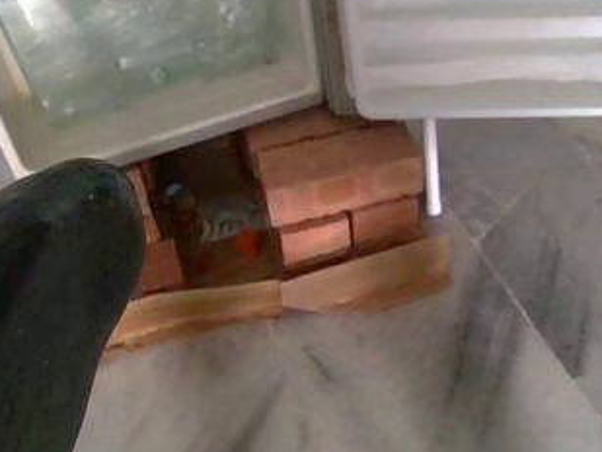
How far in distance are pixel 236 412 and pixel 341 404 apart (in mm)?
123

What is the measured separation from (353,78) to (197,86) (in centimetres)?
26.5

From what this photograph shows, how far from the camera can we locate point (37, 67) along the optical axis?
3.158 feet

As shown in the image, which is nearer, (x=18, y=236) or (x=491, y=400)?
(x=18, y=236)

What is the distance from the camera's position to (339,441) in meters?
0.91

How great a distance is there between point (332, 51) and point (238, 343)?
38.4cm

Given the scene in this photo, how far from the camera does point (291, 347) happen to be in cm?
101.0

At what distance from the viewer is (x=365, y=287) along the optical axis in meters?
1.03

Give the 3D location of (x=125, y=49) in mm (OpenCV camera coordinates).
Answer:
(-216, -219, 982)

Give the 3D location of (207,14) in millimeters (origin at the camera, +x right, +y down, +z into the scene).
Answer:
(-116, -266, 986)

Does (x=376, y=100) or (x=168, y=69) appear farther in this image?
(x=168, y=69)

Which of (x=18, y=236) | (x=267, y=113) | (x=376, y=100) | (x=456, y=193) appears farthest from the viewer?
(x=456, y=193)

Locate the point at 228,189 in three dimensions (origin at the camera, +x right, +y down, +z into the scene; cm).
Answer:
(-10.8, -5.7, 123.1)

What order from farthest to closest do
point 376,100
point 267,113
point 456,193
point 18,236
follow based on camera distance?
1. point 456,193
2. point 267,113
3. point 376,100
4. point 18,236

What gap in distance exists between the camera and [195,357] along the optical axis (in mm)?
1020

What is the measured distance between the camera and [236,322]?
1048 mm

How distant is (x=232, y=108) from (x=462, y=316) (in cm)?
39.0

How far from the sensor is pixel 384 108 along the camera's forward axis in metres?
0.87

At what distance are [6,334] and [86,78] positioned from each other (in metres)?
0.97

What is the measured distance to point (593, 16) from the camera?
788 mm

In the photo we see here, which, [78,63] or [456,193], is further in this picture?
[456,193]

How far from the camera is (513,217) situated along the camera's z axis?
112.4cm

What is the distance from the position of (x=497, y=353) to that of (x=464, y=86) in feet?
1.09
